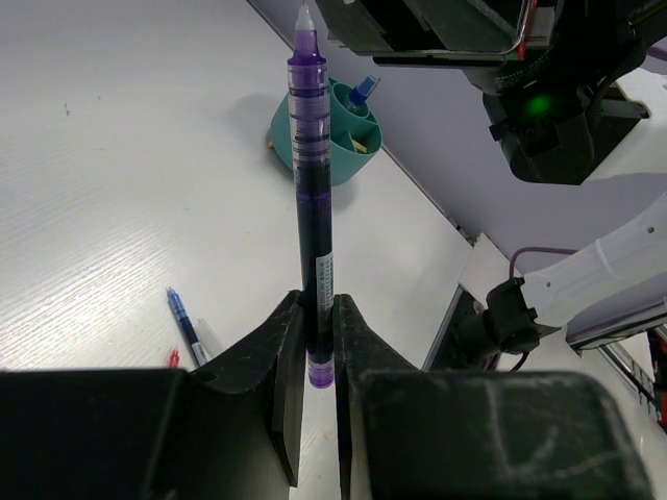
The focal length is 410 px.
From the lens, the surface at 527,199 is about 77.1 centimeters away.
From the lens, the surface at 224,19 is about 68.5 centimeters away.
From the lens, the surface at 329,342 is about 13.7 centimeters away.
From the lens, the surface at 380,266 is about 60.6 centimeters away.
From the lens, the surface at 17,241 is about 34.0 centimeters away.
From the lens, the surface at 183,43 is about 59.2 centimeters away.
